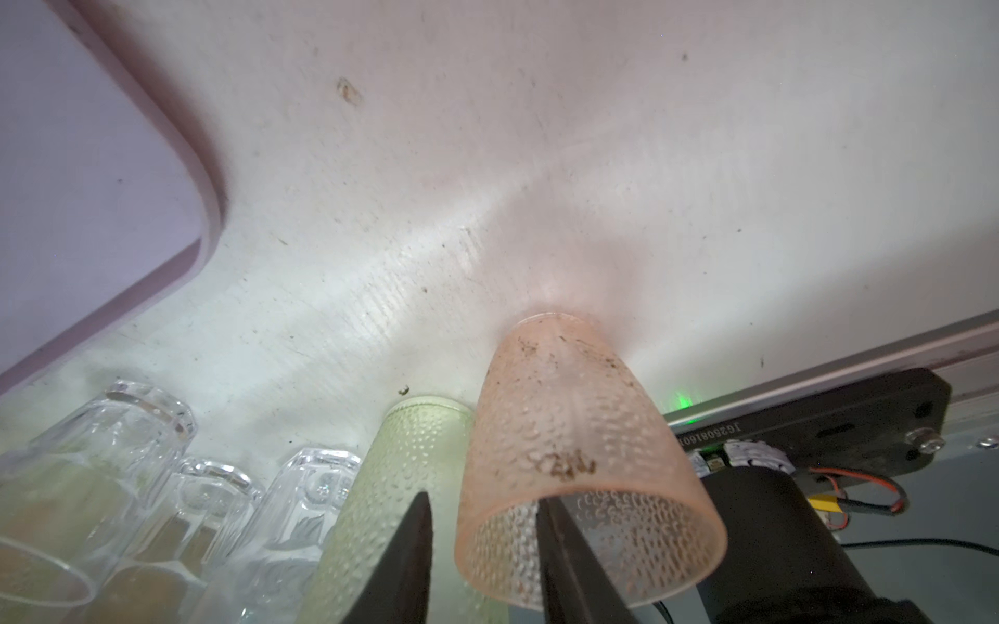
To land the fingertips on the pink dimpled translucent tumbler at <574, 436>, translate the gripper 2.3 cm to the right, 1.9 cm up and 0.7 cm forward.
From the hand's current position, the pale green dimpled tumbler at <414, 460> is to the left.
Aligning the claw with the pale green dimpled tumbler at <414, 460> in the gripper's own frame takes 3.1 cm to the left and 3.2 cm down.
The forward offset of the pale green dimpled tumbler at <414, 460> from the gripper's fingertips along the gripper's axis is 4.5 cm.
